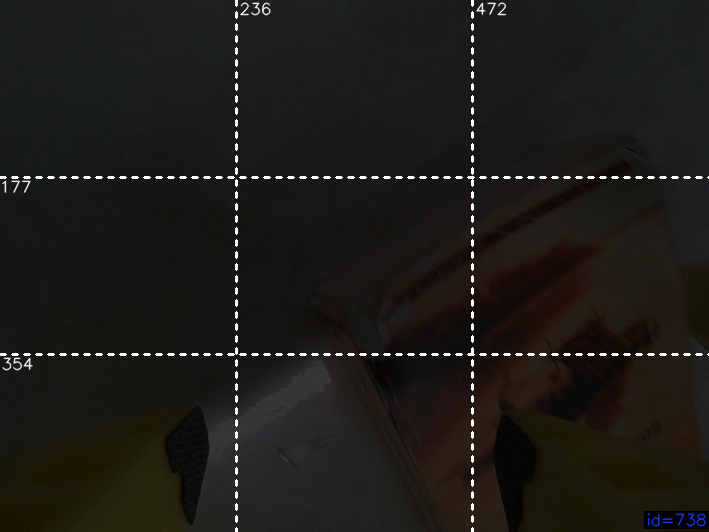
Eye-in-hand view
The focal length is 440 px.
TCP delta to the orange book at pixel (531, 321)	52 mm to the right, 4 mm up and 37 mm forward
